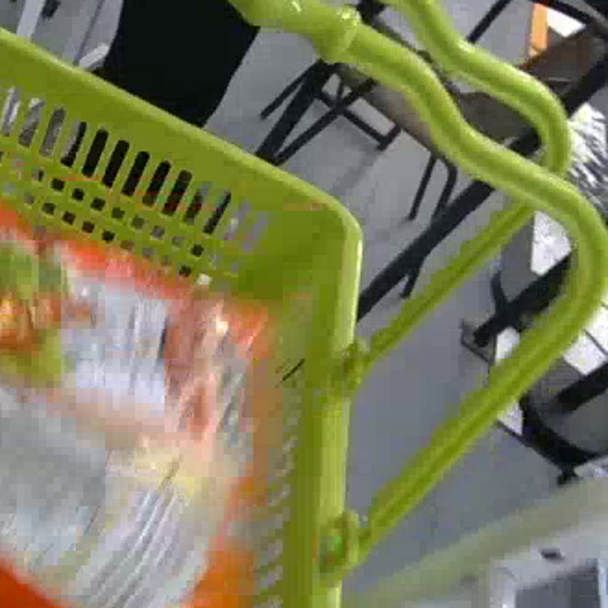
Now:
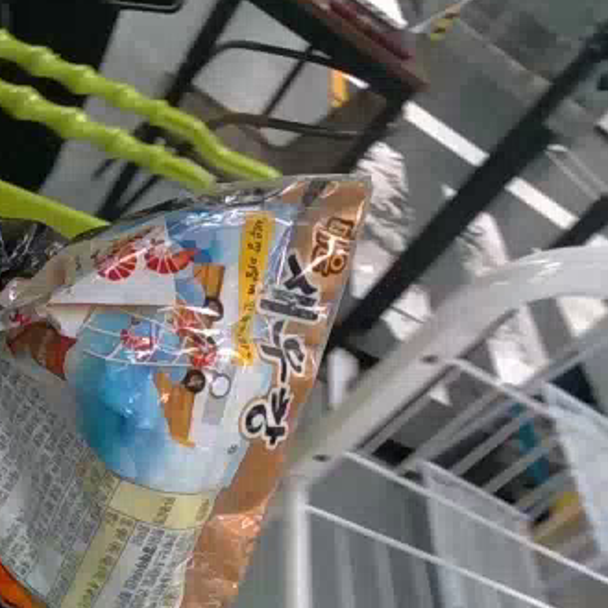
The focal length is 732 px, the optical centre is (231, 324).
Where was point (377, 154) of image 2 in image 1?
[580, 111]
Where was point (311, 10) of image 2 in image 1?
out of view
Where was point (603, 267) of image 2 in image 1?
out of view
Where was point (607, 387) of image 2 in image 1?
out of view
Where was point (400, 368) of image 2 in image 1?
out of view
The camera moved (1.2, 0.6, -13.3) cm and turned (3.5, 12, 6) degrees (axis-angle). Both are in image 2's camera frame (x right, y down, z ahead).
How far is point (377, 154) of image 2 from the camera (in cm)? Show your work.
Match in image 1: (580, 111)
Lens distortion: small
With the camera's turn undone = (580, 111) rotated by (-3.5, -12, -6) degrees = (384, 147)
Parallax in x = 384 - 377 = 7 px, too small to triangulate
Estimated depth ≈ 404.9 cm
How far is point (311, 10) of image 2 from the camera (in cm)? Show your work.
Match in image 1: out of view, so can't triangulate
Estimated depth ≈ 109.3 cm
